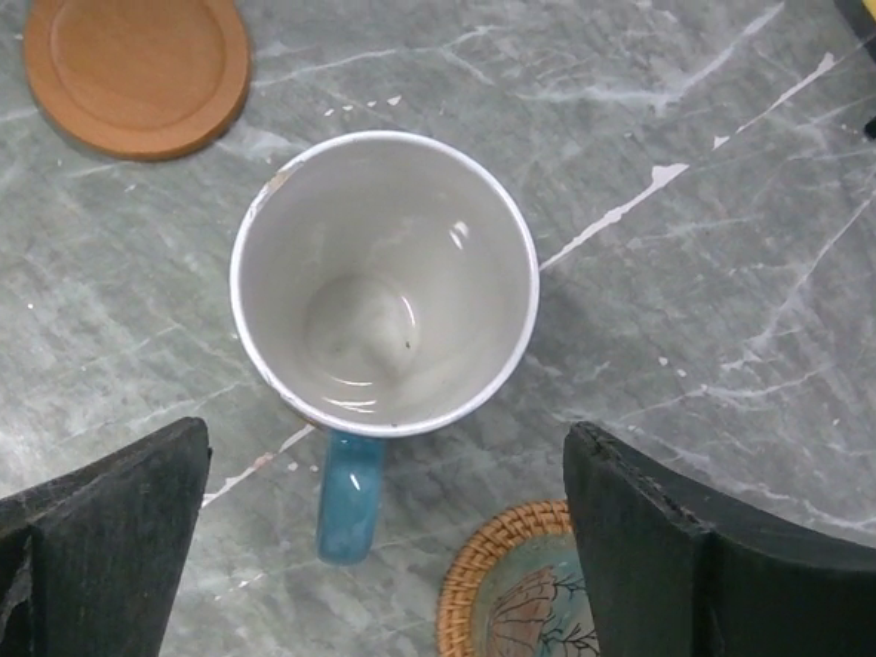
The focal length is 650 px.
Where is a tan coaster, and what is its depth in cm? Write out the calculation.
Position in the image: (134, 63)
Edges: (28, 80), (248, 80)
Apparent size = 248 - 28 = 220 px
True size: about 8.7 cm
Depth = focal length * true size / apparent size = 650 * 8.7 / 220 = 25.7 cm
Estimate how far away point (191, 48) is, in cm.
27.1
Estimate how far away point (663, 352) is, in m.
0.30
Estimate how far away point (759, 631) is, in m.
0.07
